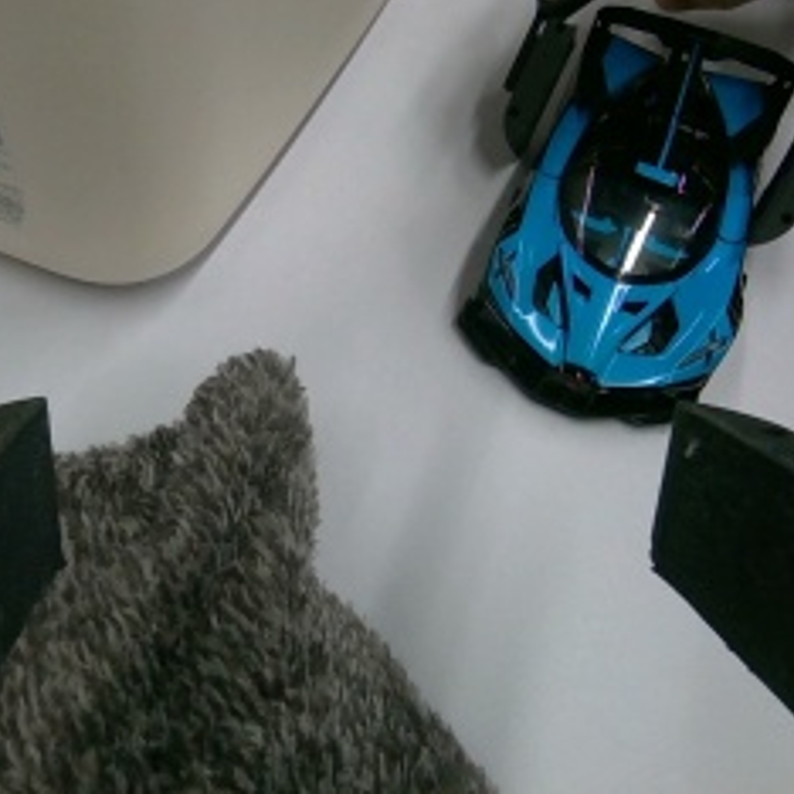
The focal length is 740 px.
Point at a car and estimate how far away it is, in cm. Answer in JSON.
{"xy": [598, 313], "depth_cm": 19.2}
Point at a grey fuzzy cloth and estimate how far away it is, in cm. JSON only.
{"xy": [198, 680], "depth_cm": 11.3}
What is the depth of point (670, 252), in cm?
20.1
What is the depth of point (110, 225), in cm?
17.9
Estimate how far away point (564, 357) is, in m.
0.189
